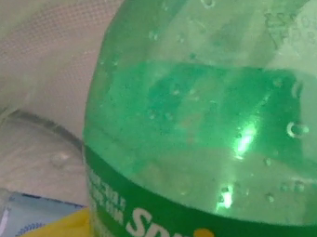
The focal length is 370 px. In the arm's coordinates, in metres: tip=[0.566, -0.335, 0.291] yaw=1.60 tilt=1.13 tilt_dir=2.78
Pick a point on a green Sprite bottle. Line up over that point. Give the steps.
Green Sprite bottle: pixel (254, 100)
Where the gripper would land: (215, 226)
Gap right in the image ~ -0.027 m (measured in the arm's xy plane; from this camera angle, the point appears right of the landing spot)
Gap up in the image ~ 0.009 m
Image right, in the arm's axes = (cos(yaw), sin(yaw)) = (cos(1.60), sin(1.60)) = (-0.029, 1.000)
Image up, in the arm's axes = (-sin(yaw), cos(yaw)) = (-1.000, -0.029)
Move = gap right * image right + gap up * image up = -0.027 * (-0.029, 1.000) + 0.009 * (-1.000, -0.029) = (-0.008, -0.027) m
Goal = tip + move = (0.566, -0.335) + (-0.008, -0.027) = (0.558, -0.362) m
Length of the move = sqrt((-0.008)**2 + (-0.027)**2) = 0.028 m
Lined up before moving (within 0.02 m)? 0.028 >= 0.02, so no
